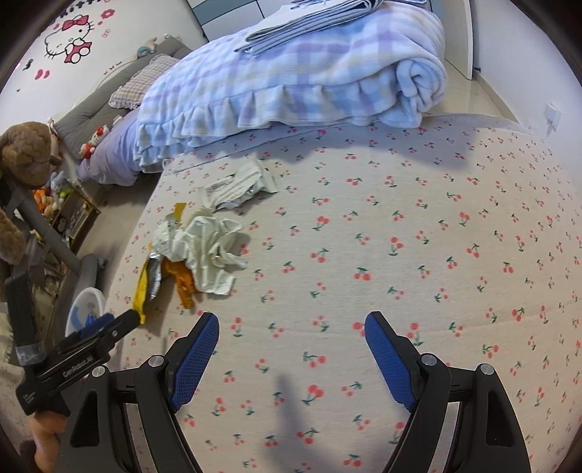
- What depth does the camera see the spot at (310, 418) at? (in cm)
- About 14 cm.
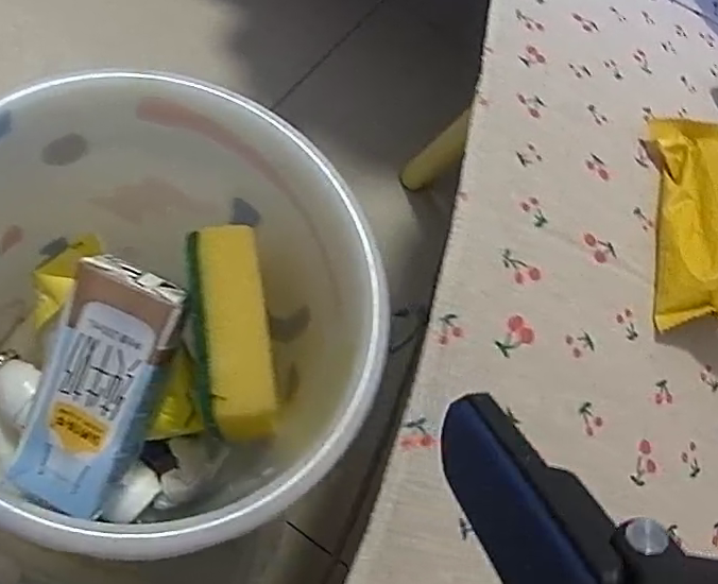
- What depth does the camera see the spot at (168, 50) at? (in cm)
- About 65 cm.
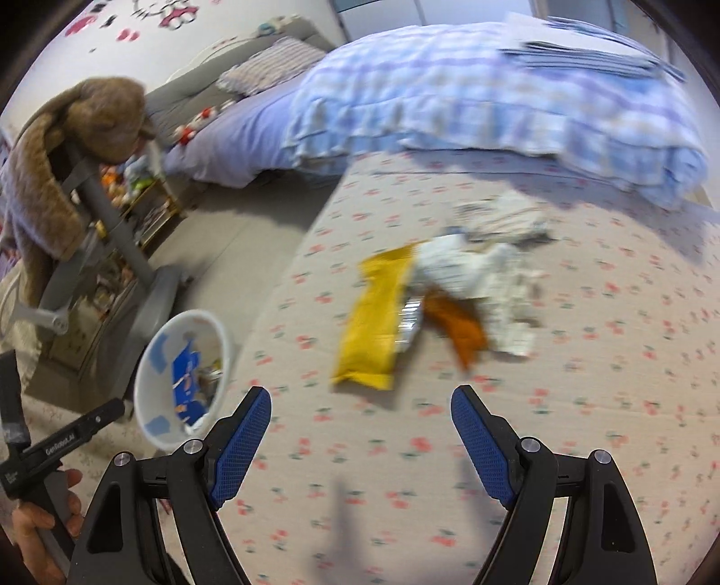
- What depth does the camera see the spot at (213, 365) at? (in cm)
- About 42 cm.
